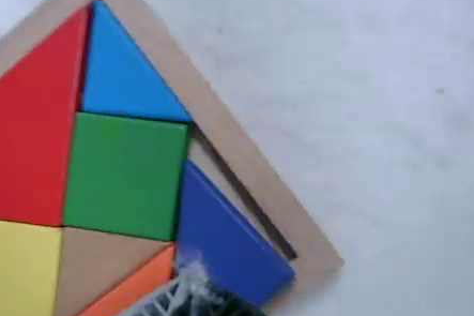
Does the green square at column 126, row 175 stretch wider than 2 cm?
yes
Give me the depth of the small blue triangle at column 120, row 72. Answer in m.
0.144
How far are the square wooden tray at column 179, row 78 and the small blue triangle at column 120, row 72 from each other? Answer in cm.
1.8
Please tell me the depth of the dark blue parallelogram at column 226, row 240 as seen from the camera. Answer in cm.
14.3
